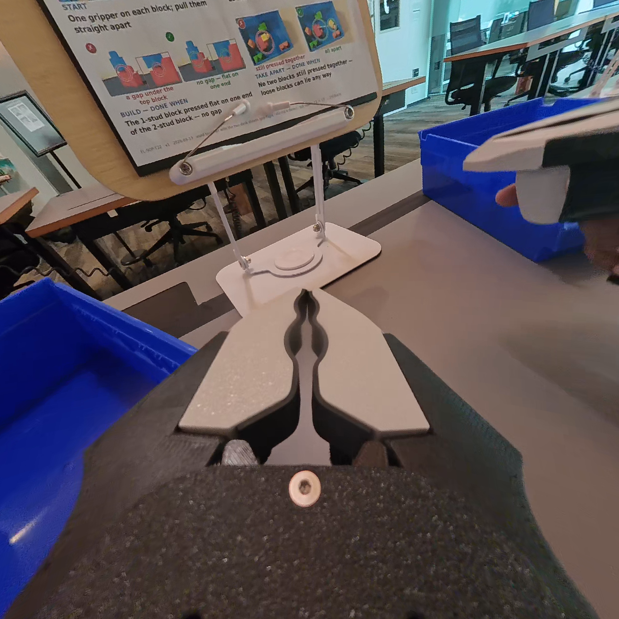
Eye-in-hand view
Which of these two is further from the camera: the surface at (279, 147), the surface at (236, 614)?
The surface at (279, 147).
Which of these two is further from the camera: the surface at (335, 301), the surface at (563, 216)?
The surface at (563, 216).
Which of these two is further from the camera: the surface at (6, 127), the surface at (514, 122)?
The surface at (6, 127).
